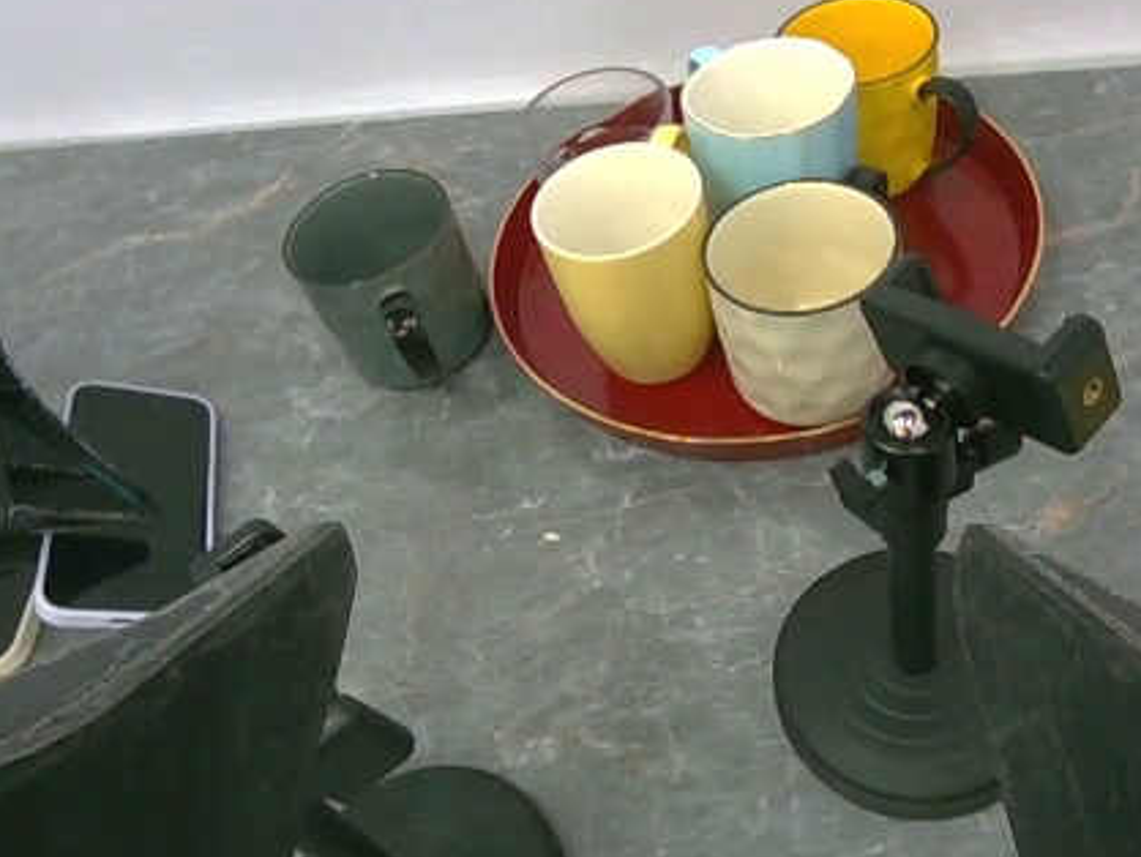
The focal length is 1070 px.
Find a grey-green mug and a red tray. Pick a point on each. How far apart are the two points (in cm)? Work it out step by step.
Grey-green mug: pixel (356, 222), depth: about 58.0 cm
Red tray: pixel (975, 219), depth: about 58.7 cm
Difference across the image: about 33.9 cm
Depth difference = 58.7 - 58.0 = 0.7 cm
Distance = sqrt(difference across the image^2 + depth difference^2) = sqrt(33.9^2 + 0.7^2) = 33.9 cm
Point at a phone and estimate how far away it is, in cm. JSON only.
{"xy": [118, 577], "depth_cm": 51.0}
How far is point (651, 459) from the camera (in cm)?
52.8
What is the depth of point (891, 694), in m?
0.41
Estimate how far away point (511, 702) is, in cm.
45.8
